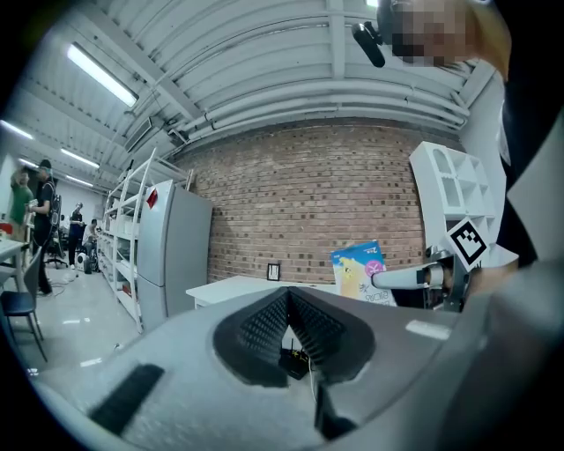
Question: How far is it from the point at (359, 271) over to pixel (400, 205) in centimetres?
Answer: 123 centimetres

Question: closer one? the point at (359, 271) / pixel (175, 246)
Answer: the point at (359, 271)

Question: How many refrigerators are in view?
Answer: There is one refrigerator.

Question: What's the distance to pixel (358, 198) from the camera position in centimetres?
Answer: 109 centimetres

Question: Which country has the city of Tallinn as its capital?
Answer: Estonia

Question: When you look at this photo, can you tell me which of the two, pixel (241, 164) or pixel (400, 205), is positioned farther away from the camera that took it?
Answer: pixel (241, 164)

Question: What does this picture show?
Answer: A fisheye view from a gripper in a large workshop-like room with a brick wall, a refrigerator, white shelves, a white table and several people.

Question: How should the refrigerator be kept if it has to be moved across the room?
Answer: Upright, with its doors secured

